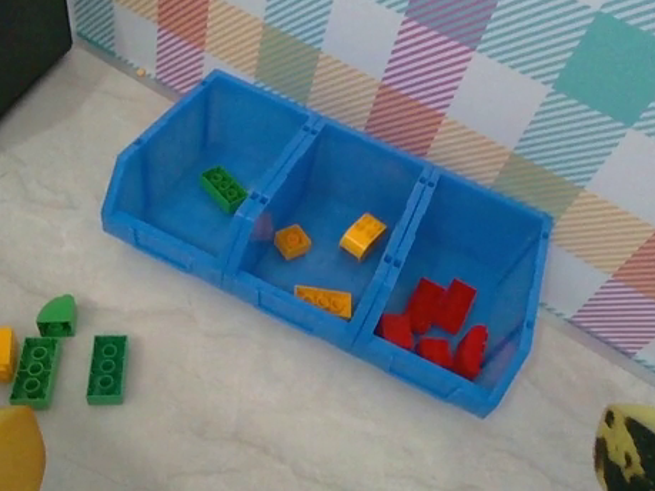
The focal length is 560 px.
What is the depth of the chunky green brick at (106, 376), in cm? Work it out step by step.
Real size ≈ 6.6 cm
Edges: (104, 404), (110, 336)
Apparent size = √((110 - 104)² + (404 - 336)²) = 68 px
Depth = focal length · real size / apparent size = 560 · 6.6 / 68 = 54.4 cm
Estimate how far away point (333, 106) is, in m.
0.739
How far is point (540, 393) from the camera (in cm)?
63.2
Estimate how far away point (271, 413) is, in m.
0.555
